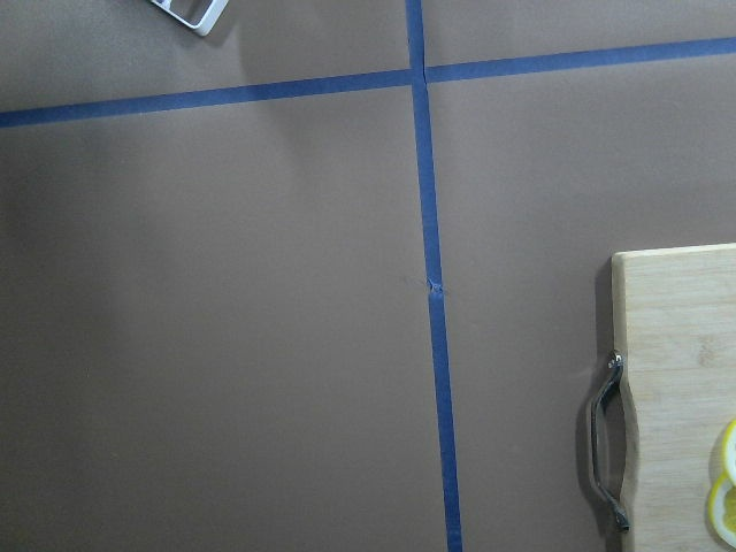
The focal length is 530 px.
How far is the spot at column 648, row 158 from where the picture was taken? Report lengths in inches. Return JSON.
=> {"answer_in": 13.1}
Give me the range from the camera to the spot at column 642, row 146. Report lengths in inches. Return JSON.
=> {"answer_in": 13.1}
Give me the range from the camera to the spot at column 269, row 135. Report lengths in inches. Return JSON.
=> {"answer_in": 13.5}
